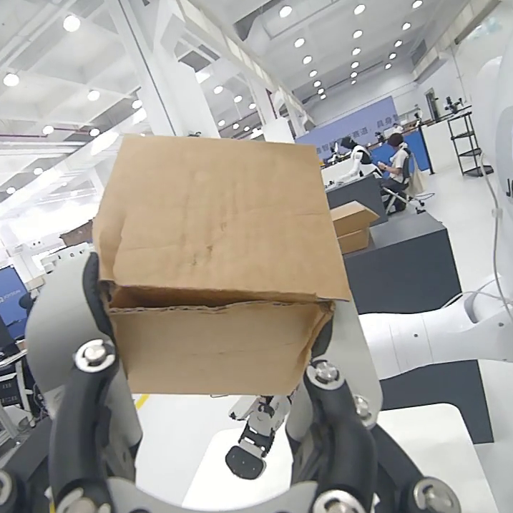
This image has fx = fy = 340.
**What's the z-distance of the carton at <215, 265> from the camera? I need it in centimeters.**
10.4 cm.

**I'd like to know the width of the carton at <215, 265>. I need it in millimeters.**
It measures about 75 mm.

